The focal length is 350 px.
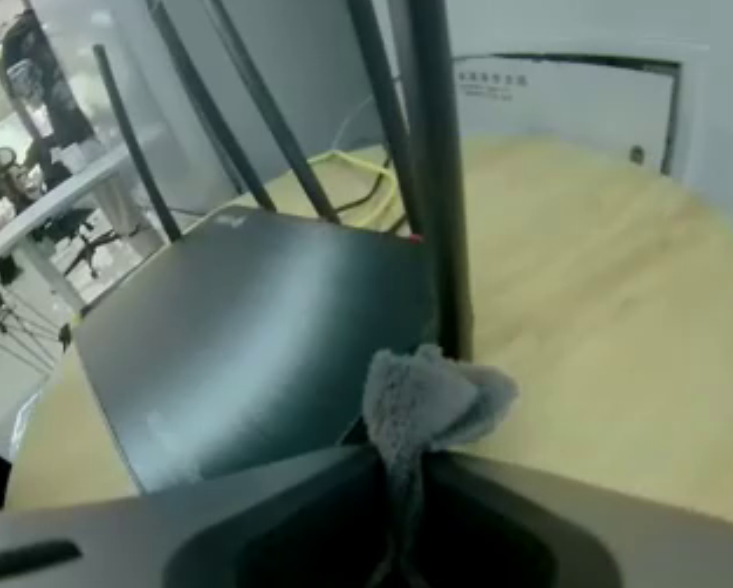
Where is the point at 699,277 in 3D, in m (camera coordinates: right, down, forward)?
(0.201, -0.007, 0.161)

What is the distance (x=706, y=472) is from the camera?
0.330 feet

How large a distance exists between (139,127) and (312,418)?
57.7cm

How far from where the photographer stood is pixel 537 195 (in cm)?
26.5

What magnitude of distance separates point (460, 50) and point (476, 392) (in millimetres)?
442

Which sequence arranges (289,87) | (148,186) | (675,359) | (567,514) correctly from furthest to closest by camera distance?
(289,87) → (148,186) → (675,359) → (567,514)

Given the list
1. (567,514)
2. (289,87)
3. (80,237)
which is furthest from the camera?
(80,237)

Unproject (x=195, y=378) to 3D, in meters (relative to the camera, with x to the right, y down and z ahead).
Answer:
(-0.085, 0.042, 0.169)

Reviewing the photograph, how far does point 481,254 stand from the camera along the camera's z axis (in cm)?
23.5

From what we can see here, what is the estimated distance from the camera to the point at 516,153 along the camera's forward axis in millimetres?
329

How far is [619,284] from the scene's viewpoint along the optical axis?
179 mm

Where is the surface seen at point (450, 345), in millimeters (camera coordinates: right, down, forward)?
(32, 20, 133)

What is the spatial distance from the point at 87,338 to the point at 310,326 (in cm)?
18.9

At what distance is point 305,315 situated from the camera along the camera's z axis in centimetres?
17.8

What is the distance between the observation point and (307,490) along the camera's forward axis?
77 millimetres

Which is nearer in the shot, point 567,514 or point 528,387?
point 567,514

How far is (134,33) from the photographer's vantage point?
33.6cm

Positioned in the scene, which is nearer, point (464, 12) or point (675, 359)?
point (675, 359)

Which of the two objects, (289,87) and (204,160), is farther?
(289,87)

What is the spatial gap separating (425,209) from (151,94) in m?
0.478

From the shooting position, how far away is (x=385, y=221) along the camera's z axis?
298mm

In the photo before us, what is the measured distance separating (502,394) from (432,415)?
0.086 feet

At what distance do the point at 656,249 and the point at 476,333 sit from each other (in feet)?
0.454
